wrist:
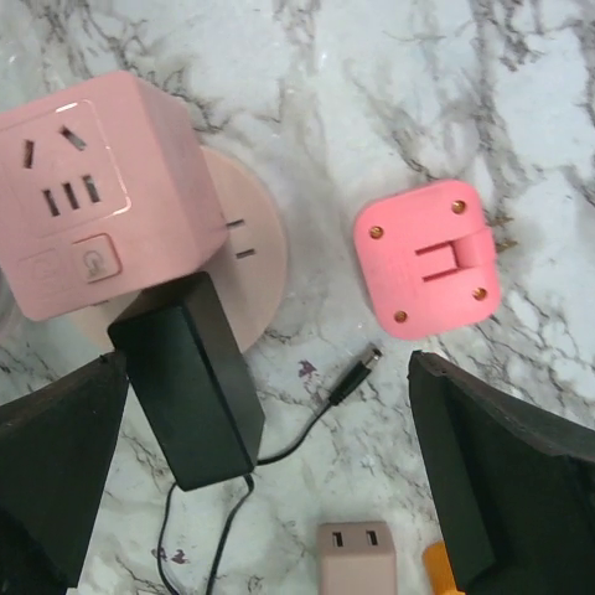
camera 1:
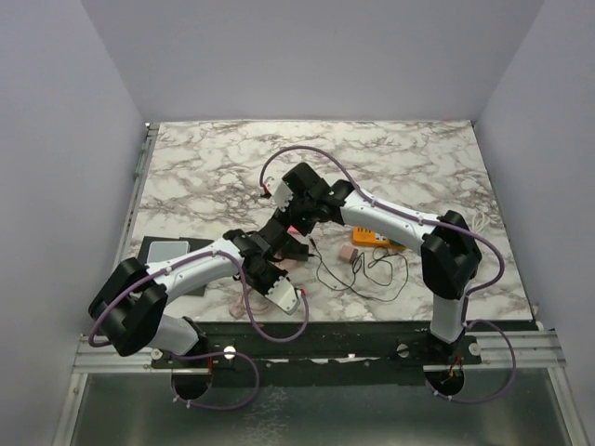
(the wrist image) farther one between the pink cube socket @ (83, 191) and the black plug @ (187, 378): The black plug.
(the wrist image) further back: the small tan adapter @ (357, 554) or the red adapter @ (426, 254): The small tan adapter.
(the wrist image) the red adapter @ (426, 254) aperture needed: 5.8 cm.
